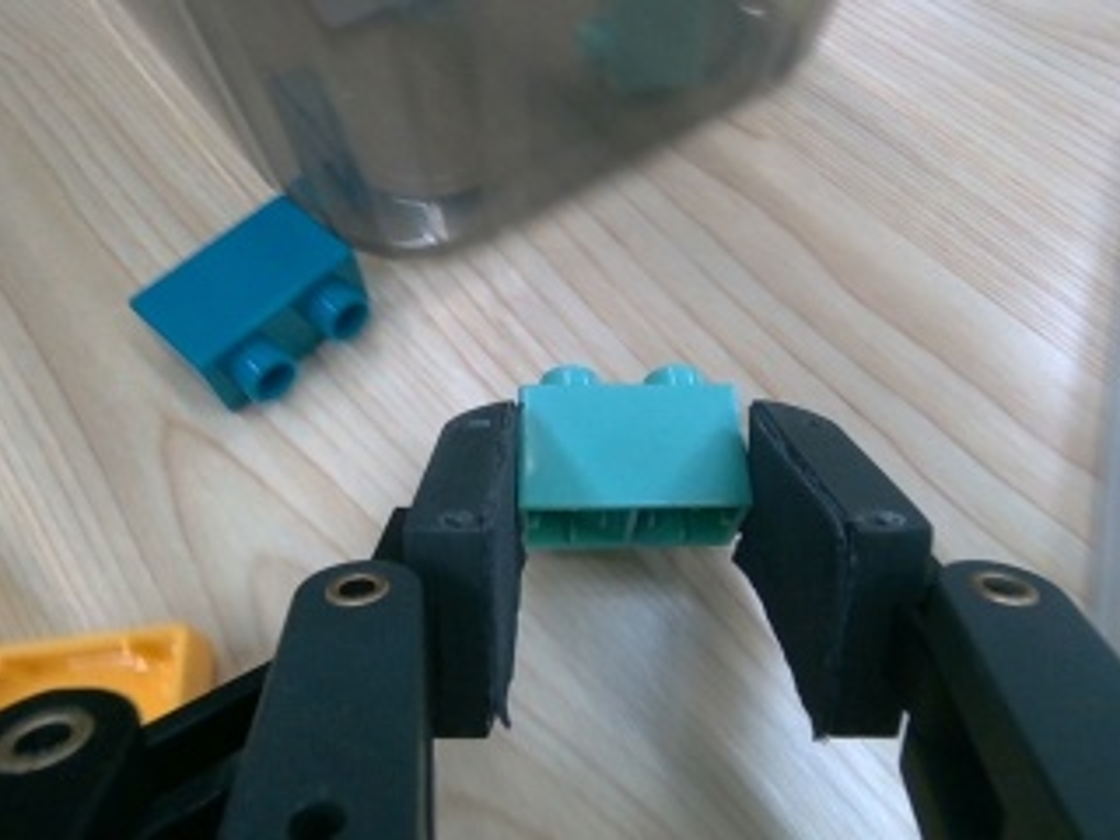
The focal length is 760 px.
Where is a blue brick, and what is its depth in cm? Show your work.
Pixel: (260, 299)
Opposite edges: (187, 363), (339, 239)
Apparent span = √((339 − 187)² + (363 − 239)²) = 196 px
Actual span ≈ 3.1 cm
Depth = focal length × actual span ÷ apparent span = 760 × 3.1 ÷ 196 = 12.0 cm
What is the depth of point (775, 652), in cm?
11.1
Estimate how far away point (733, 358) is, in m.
0.135
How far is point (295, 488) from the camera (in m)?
0.122
